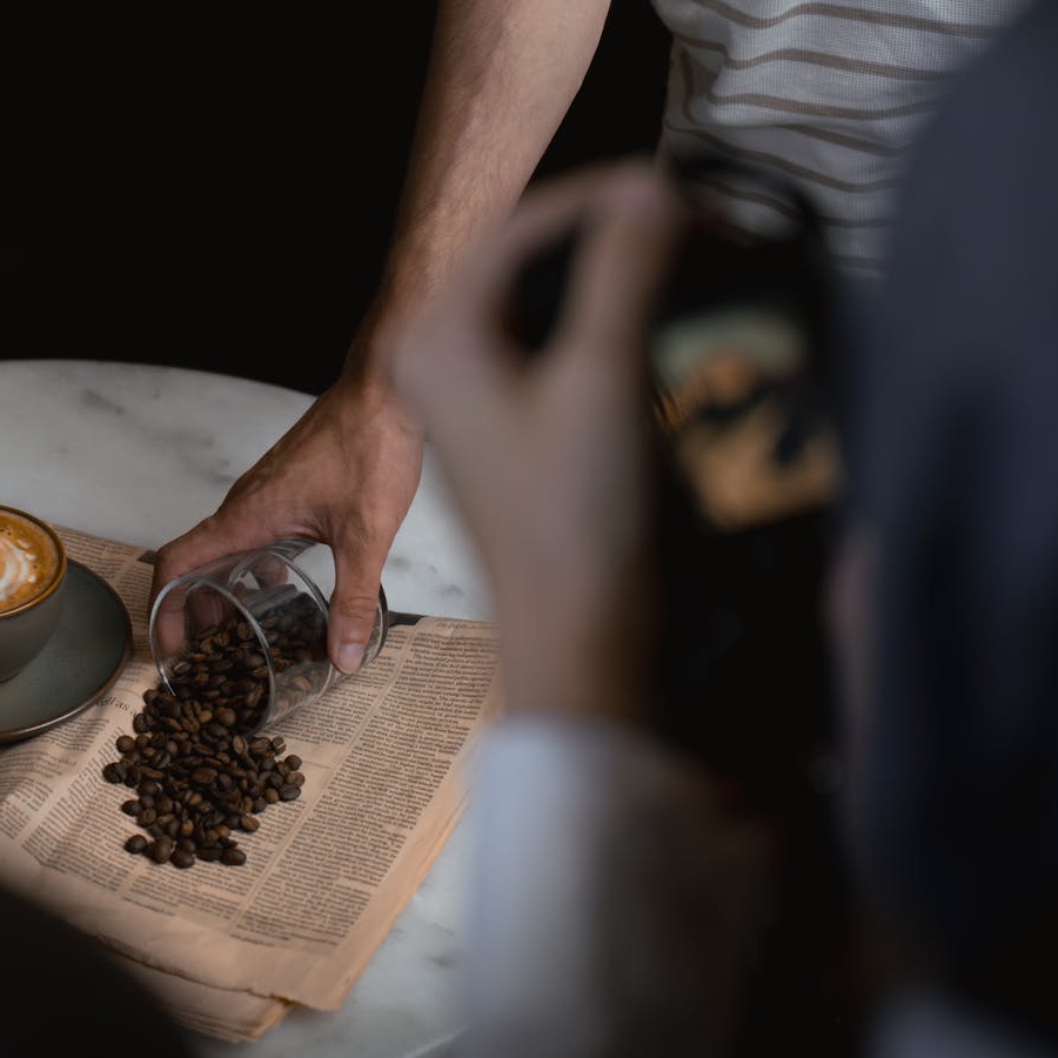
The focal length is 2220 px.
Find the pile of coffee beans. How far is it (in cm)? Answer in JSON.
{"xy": [199, 779], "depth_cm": 94.5}
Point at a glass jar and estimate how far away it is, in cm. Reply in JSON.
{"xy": [253, 633], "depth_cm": 99.6}
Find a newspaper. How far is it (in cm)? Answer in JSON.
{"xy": [80, 816], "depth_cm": 94.2}
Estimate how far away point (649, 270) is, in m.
0.472
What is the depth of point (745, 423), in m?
0.463
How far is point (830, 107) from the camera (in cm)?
103.4
